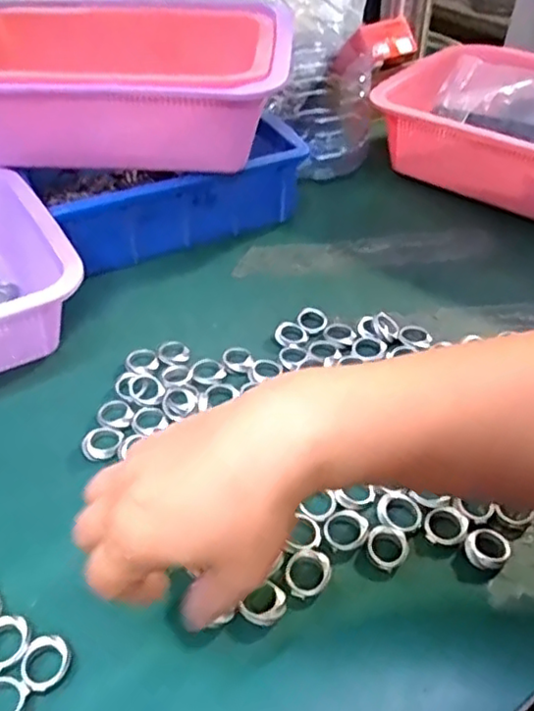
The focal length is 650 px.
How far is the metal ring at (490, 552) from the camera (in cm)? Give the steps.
Edges: (463, 549), (511, 549)
True span ~ 2.6 cm
Span in pixels = 511 - 463 = 48 px
Depth = focal length * true span / span in pixels = 650 * 2.6 / 48 = 35.2 cm
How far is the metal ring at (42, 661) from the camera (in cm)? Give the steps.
Edges: (44, 635), (44, 693)
True span ~ 2.7 cm
Span in pixels = 693 - 635 = 58 px
Depth = focal length * true span / span in pixels = 650 * 2.7 / 58 = 30.3 cm
